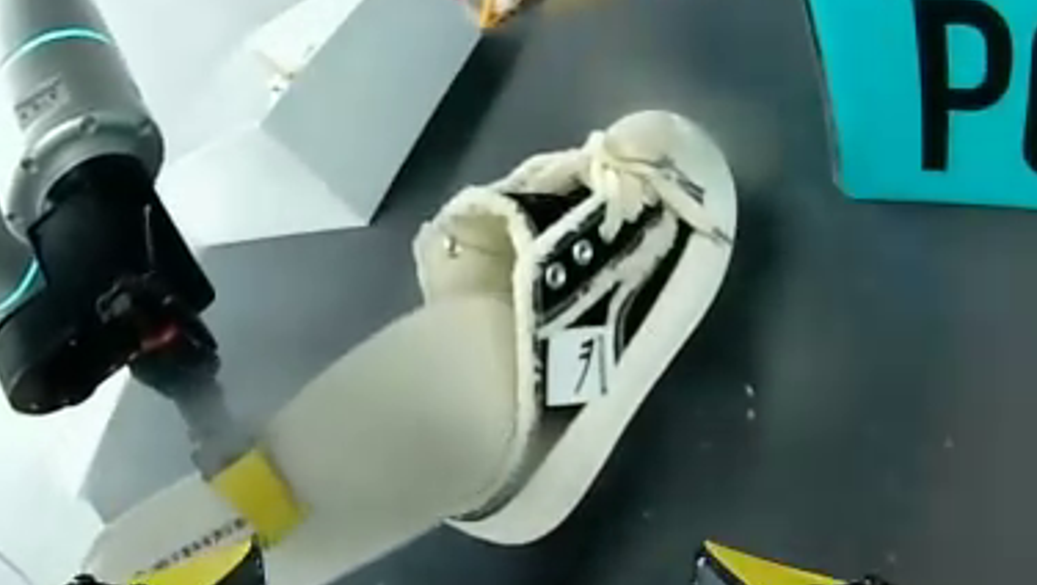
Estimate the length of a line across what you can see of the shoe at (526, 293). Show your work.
Actual span ≈ 13.2 cm
Endpoints: (426, 227), (654, 378)
Span in the image = √((654 - 426)² + (378 - 227)²) = 273 px
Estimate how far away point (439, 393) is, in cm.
24.6
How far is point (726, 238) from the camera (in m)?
0.281
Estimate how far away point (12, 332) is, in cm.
19.2
